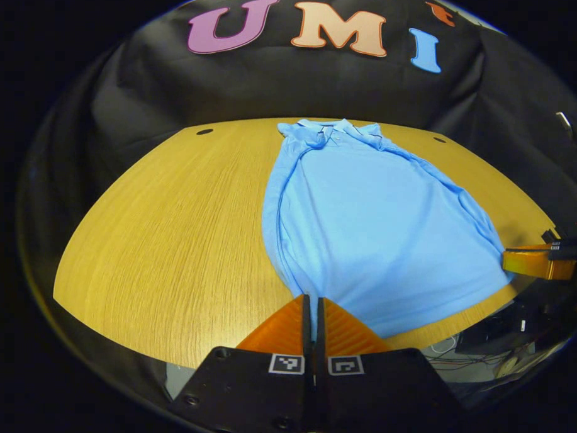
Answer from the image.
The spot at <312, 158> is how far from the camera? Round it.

About 34 centimeters

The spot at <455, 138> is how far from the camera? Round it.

About 59 centimeters

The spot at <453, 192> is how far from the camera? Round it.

About 25 centimeters

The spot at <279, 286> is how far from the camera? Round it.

About 16 centimeters

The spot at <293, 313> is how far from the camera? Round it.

About 11 centimeters

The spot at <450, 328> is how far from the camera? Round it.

About 11 centimeters

